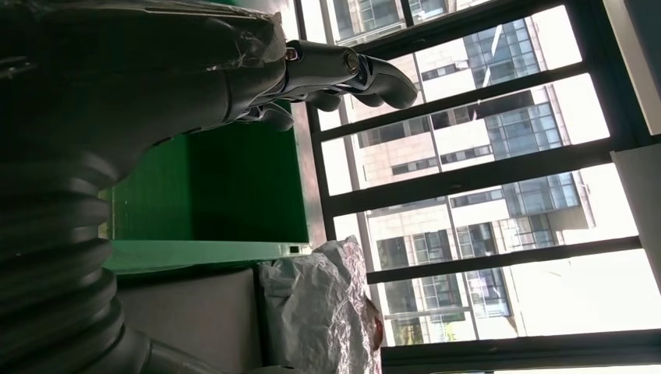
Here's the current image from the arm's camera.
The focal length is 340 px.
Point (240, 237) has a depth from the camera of 14.9 inches.
